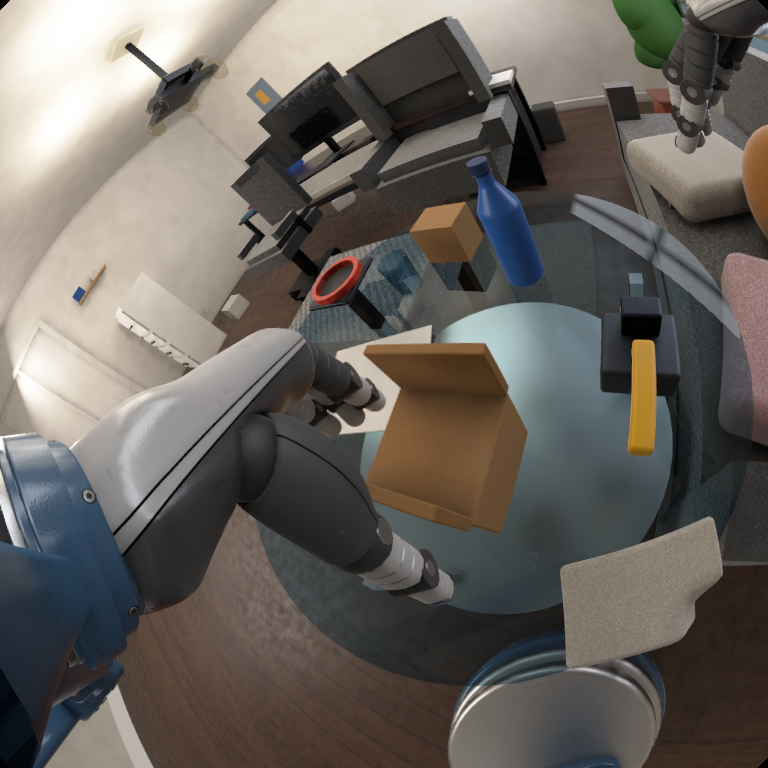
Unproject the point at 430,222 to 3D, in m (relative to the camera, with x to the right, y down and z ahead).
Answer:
(0.090, -0.311, 0.566)

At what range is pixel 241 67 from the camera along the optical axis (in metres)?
2.485

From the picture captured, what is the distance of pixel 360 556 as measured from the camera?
0.118m

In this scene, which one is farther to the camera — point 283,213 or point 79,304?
point 79,304

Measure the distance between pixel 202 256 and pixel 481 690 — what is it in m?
5.275

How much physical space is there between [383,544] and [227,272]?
17.018 ft

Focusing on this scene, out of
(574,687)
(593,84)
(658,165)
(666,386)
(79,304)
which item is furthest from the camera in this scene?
(79,304)

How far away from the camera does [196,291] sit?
4018mm

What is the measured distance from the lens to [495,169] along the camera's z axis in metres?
1.280

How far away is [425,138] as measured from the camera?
1569mm

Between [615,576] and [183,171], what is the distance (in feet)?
18.820

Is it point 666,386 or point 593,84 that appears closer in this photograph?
point 666,386

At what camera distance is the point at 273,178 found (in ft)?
6.267

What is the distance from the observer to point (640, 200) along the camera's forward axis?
98.8 centimetres

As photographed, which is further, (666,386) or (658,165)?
(658,165)

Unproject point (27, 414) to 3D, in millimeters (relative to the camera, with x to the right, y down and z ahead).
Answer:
(-4390, 376, 2201)

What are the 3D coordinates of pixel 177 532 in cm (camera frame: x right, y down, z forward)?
(-5.0, 3.6, 6.2)

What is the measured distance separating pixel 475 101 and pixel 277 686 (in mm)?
3317

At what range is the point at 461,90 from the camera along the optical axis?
1325mm

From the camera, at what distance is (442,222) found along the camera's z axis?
54.3 centimetres

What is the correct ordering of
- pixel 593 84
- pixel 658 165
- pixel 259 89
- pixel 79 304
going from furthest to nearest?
pixel 259 89 > pixel 79 304 > pixel 593 84 > pixel 658 165

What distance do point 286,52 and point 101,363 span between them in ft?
14.806

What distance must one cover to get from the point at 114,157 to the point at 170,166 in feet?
3.677
